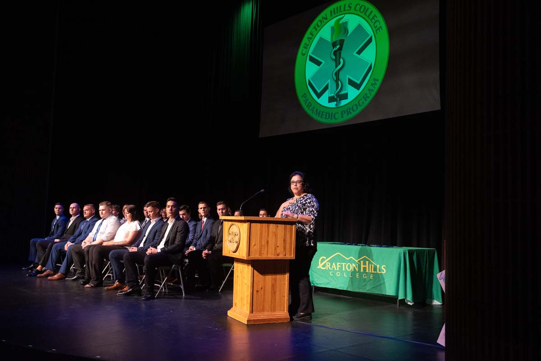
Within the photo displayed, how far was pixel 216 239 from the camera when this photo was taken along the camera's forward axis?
6.87 meters

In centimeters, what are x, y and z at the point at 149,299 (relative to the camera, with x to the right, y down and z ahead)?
(-149, 147, 551)

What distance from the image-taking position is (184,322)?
4227mm

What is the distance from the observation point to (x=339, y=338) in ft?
12.1

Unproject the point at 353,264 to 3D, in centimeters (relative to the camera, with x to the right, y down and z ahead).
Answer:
(110, 112, 592)

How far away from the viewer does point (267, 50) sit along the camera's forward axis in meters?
8.44

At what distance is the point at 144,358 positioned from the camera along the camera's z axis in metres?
3.00

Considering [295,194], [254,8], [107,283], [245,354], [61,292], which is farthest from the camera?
[254,8]

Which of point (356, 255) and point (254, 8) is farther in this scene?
point (254, 8)

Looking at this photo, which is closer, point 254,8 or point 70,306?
point 70,306

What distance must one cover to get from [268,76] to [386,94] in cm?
272

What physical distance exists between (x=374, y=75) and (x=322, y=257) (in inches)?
107

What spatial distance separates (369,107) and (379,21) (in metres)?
1.23

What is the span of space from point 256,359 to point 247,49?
7.68 metres

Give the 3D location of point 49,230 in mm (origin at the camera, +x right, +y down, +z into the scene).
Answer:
(-4946, 1129, 9977)

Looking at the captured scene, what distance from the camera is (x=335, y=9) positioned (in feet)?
23.3

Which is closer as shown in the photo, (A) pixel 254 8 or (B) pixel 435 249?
(B) pixel 435 249

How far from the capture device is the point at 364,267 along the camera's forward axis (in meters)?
5.82

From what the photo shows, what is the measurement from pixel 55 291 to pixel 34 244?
3.21m

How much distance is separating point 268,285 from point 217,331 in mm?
679

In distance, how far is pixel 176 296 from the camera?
19.2ft

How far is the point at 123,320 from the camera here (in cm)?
420

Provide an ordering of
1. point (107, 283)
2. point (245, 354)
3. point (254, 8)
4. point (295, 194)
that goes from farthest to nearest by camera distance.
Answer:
1. point (254, 8)
2. point (107, 283)
3. point (295, 194)
4. point (245, 354)
